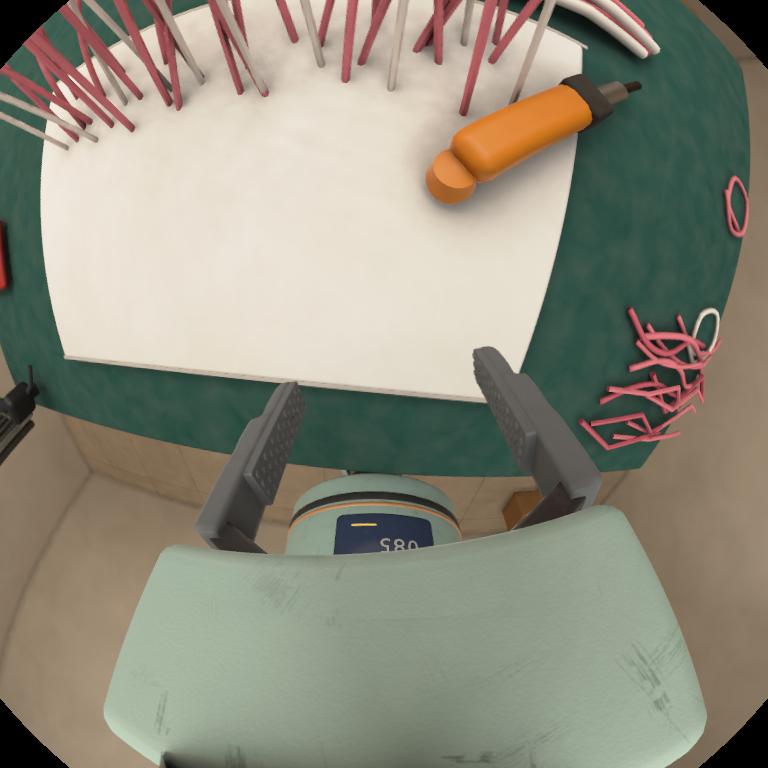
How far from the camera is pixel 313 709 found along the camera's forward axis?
19mm

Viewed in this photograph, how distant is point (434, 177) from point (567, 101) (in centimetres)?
14.4

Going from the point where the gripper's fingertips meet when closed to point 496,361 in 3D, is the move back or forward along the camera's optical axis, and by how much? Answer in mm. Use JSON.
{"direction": "back", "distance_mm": 24}

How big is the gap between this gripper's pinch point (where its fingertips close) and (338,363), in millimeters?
191

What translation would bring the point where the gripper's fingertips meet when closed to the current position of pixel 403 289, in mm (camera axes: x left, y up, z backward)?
(-18, 89, -142)

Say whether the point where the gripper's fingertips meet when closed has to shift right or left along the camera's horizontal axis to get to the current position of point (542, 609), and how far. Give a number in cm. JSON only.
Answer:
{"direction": "right", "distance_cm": 1.8}

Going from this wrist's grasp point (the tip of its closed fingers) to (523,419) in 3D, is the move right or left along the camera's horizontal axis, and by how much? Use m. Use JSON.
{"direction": "right", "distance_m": 0.040}

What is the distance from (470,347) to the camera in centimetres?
31.1

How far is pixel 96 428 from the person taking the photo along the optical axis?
4.587 feet

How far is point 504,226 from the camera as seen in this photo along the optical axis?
0.242 m

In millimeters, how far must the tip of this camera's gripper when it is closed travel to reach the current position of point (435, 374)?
201

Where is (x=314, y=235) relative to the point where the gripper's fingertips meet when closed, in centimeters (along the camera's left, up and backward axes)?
(6.5, 13.4, -11.2)

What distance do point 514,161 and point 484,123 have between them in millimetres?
37

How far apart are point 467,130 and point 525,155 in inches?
1.95

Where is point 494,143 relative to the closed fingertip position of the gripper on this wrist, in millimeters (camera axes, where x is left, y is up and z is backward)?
(-77, 168, -19)

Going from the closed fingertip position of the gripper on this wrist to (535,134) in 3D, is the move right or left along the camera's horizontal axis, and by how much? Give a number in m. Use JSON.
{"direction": "right", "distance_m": 0.112}

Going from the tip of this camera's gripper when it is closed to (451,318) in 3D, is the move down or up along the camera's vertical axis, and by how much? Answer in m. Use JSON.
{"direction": "up", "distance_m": 0.064}

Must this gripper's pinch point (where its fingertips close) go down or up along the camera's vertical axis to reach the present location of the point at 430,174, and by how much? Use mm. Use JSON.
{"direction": "up", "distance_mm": 169}

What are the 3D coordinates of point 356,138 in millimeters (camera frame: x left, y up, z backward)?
(24, 214, -199)

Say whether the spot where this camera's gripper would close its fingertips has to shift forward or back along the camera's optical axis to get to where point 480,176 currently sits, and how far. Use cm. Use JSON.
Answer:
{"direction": "forward", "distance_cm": 4.3}
